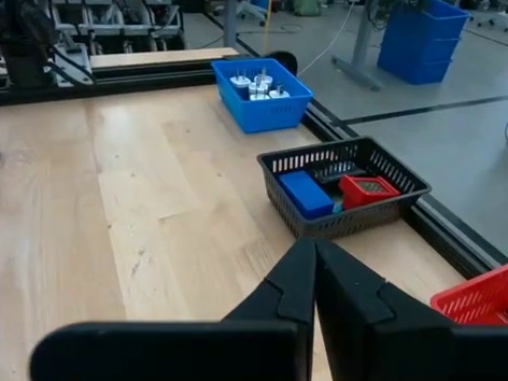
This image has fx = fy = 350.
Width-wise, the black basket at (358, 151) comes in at one hundred sixty-two millimetres.
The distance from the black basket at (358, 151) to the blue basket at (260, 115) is one hundred fifty millimetres.
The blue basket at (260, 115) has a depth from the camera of four hundred ninety-six millimetres.
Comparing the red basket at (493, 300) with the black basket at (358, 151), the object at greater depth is the black basket.
